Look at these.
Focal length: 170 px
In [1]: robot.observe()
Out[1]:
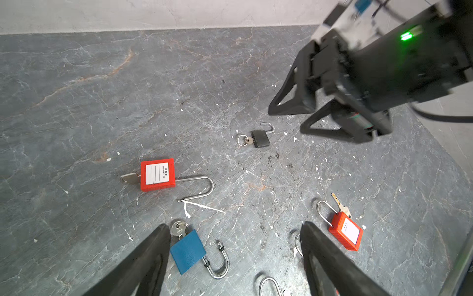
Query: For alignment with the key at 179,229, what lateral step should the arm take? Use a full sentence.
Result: Taken left-right from the claw, the key at 179,229 is located 3.0 inches left.
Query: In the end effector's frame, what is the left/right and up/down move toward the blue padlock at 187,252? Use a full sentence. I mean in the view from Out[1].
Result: In the plane perpendicular to the gripper's axis, the tool must move to align with the blue padlock at 187,252 by 2.4 inches left and 5.3 inches down.
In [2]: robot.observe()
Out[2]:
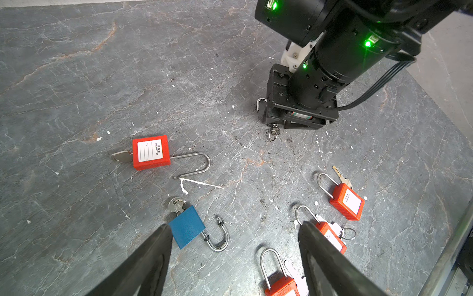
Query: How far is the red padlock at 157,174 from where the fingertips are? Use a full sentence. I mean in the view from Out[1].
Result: The gap between the jaw tips and the red padlock at 157,174 is about 7.3 inches.
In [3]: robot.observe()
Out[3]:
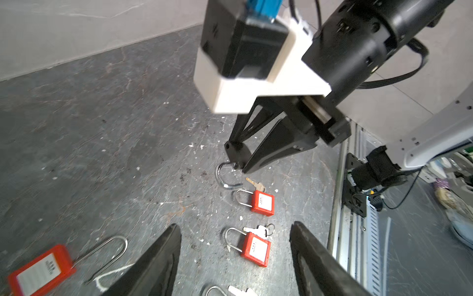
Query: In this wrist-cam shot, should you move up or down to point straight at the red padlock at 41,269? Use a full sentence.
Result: To aim directly at the red padlock at 41,269, the end effector must shift, in its own camera frame, down.
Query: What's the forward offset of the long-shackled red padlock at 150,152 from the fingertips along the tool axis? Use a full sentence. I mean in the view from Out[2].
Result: The forward distance from the fingertips along the tool axis to the long-shackled red padlock at 150,152 is 5.5 inches.
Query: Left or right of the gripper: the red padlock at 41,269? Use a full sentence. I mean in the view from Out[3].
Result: Horizontally, the red padlock at 41,269 is offset from the gripper to the left.
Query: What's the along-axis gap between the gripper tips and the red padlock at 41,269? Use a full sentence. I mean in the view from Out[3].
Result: Along the tool axis, the red padlock at 41,269 sits beyond the tool tip by 2.2 inches.
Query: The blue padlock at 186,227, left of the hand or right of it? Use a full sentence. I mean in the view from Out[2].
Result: Measured against the claw, the blue padlock at 186,227 lies left.
